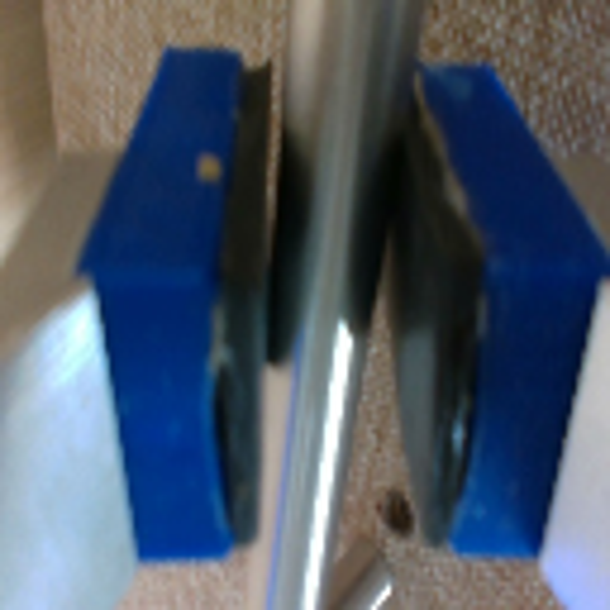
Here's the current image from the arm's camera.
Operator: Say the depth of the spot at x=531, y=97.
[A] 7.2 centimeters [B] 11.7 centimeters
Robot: [B]
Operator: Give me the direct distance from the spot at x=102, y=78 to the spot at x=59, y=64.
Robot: 1.3 centimeters
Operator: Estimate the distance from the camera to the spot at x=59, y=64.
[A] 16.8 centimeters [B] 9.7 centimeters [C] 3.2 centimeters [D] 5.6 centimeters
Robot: [A]
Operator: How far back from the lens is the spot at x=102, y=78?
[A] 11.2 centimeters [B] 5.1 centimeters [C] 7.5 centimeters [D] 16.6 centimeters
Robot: [D]
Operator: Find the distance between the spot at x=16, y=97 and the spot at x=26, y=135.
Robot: 0.9 centimeters
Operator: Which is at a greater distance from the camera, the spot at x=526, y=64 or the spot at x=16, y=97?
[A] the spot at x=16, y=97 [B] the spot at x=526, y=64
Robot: [A]
